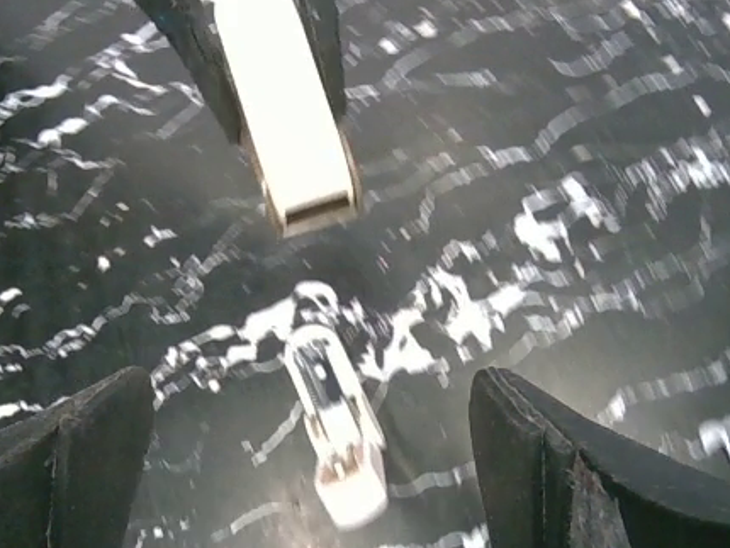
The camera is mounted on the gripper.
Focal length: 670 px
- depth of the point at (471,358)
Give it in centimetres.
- About 30.5 centimetres from the camera.
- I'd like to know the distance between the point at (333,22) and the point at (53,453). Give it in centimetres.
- roughly 13.4 centimetres
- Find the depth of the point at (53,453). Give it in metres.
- I'd estimate 0.095 metres.
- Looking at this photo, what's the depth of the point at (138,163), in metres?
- About 0.379 metres.
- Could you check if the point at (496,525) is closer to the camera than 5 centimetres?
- No
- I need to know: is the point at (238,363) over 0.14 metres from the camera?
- Yes
